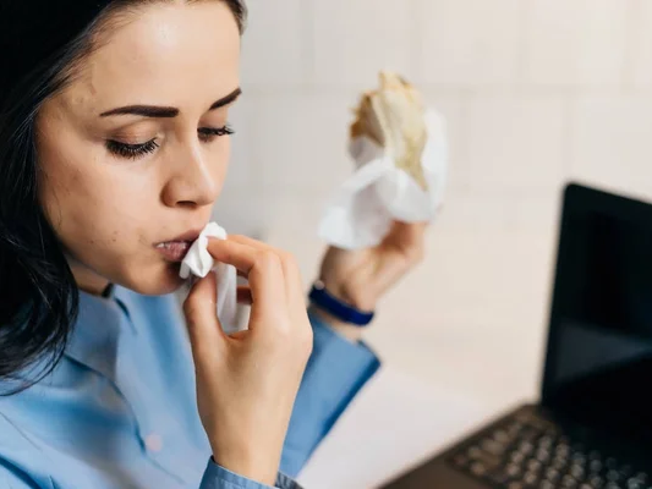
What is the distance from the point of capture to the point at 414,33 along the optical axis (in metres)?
1.10

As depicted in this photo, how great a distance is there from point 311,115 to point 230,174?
0.47 feet

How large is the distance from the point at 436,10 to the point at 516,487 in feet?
2.15

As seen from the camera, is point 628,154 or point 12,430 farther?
point 628,154

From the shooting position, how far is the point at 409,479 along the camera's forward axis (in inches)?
29.4

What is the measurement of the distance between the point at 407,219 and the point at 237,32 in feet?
0.93

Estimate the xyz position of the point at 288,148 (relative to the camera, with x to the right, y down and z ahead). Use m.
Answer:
(-0.06, -0.14, 1.17)

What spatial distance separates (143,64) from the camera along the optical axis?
0.50 meters

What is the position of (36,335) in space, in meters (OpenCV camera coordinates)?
(-0.22, 0.07, 0.60)

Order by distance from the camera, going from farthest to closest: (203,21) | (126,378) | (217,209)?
(217,209) > (126,378) > (203,21)

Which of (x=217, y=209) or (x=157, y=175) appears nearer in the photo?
(x=157, y=175)

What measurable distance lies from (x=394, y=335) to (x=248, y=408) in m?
0.56

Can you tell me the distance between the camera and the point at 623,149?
3.71 feet

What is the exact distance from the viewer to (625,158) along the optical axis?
44.7 inches

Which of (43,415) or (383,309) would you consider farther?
(383,309)

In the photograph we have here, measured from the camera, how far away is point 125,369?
71 cm

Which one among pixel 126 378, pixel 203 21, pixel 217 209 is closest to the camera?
pixel 203 21

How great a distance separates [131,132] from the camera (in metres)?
0.52

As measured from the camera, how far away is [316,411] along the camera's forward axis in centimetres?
80

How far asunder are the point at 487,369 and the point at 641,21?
0.51m

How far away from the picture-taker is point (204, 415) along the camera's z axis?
1.82 feet

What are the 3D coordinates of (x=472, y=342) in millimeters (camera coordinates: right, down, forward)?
(193, 130, 1054)

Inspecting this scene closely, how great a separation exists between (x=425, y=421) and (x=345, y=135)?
46cm
